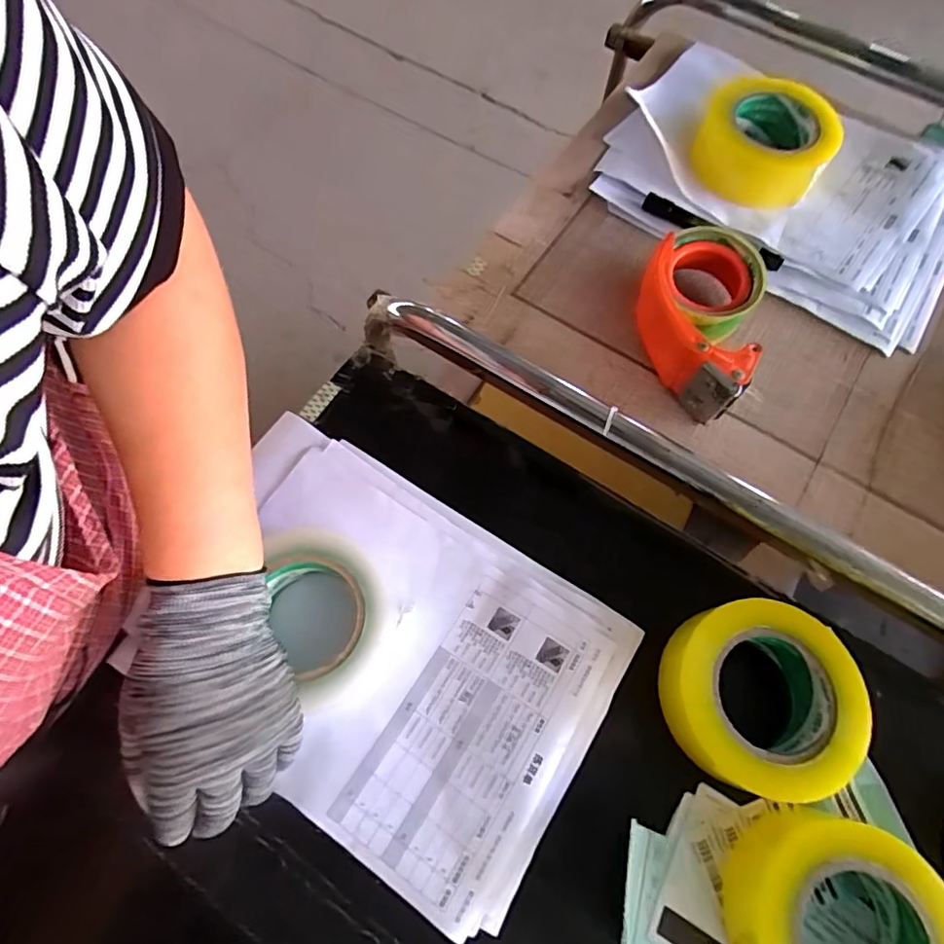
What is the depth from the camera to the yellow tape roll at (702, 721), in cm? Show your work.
Opposite edges: (659, 701), (870, 701)
True span across the line of sight ≈ 14.6 cm
Span in the image = 870 - 659 = 211 px
Focal length ≈ 540 px
Depth = focal length · true span / span in the image = 540 · 14.6 / 211 = 37.4 cm
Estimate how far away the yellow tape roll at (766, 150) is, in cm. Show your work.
Opposite edges: (690, 142), (842, 142)
True span across the line of sight ≈ 14.3 cm
Span in the image = 842 - 690 = 152 px
Depth = focal length · true span / span in the image = 540 · 14.3 / 152 = 50.8 cm
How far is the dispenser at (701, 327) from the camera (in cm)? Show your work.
Opposite edges: (708, 225), (695, 422)
True span across the line of sight ≈ 16.1 cm
Span in the image = √((708 - 695)² + (422 - 225)²) = 197 px
Depth = focal length · true span / span in the image = 540 · 16.1 / 197 = 44.1 cm
